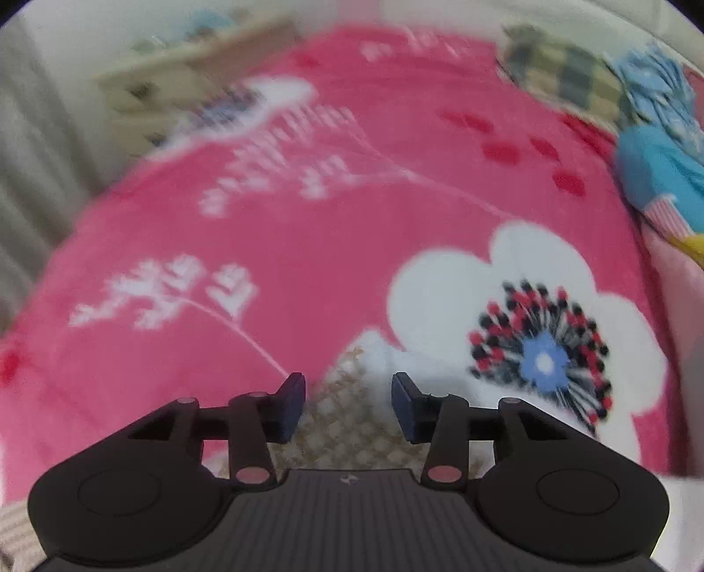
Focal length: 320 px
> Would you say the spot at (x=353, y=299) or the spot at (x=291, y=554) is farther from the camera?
The spot at (x=353, y=299).
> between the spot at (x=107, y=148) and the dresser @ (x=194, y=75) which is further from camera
The spot at (x=107, y=148).
